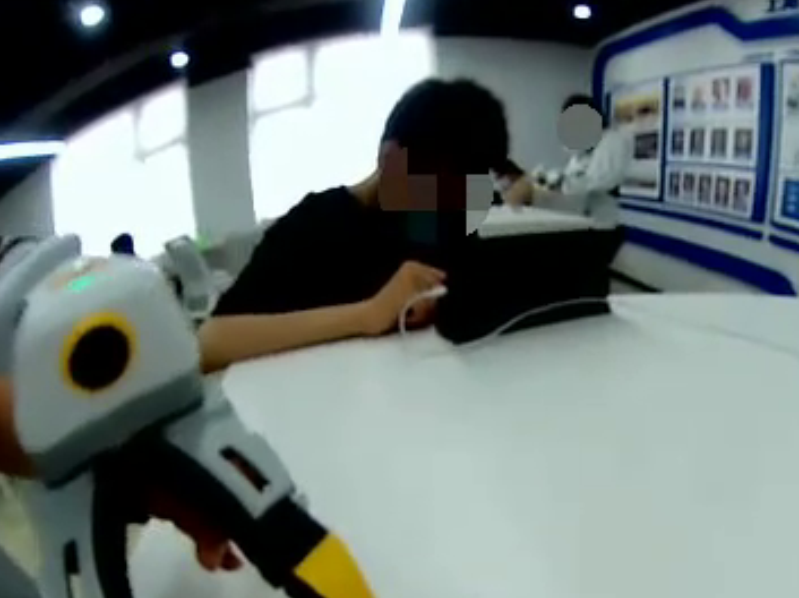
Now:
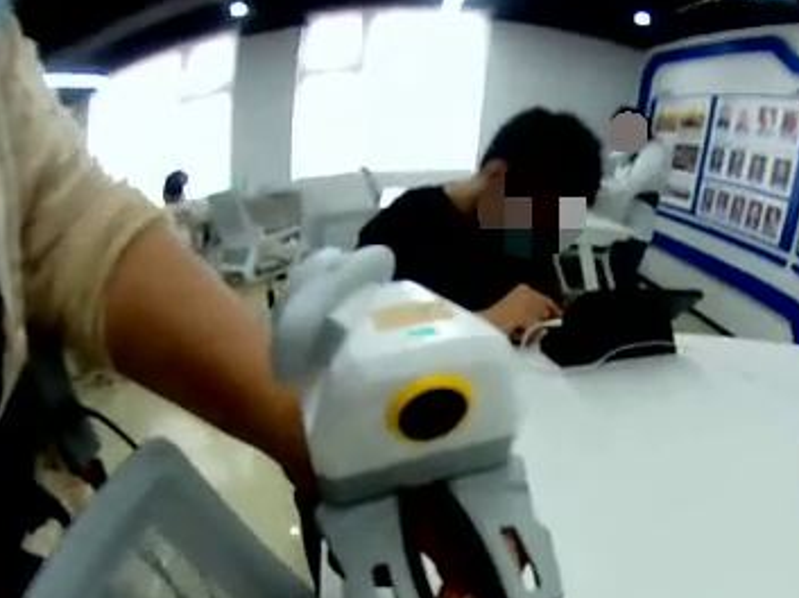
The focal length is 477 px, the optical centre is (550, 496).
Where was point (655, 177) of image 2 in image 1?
[618, 170]
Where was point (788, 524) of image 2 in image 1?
[755, 497]
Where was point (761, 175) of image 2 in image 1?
[724, 149]
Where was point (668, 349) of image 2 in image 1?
[599, 309]
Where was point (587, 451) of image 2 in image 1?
[450, 433]
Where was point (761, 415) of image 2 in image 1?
[718, 364]
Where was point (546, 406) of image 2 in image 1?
[417, 387]
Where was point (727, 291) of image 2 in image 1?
[706, 275]
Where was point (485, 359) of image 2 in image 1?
moved
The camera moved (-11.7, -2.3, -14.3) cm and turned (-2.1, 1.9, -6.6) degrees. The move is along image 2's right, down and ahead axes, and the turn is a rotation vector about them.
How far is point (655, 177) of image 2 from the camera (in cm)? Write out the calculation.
In image 1: (618, 170)
Lens distortion: too large to triangulate
Estimated depth: about 218.1 cm
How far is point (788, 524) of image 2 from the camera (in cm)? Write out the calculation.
In image 1: (755, 497)
Lens distortion: too large to triangulate
Estimated depth: about 43.5 cm
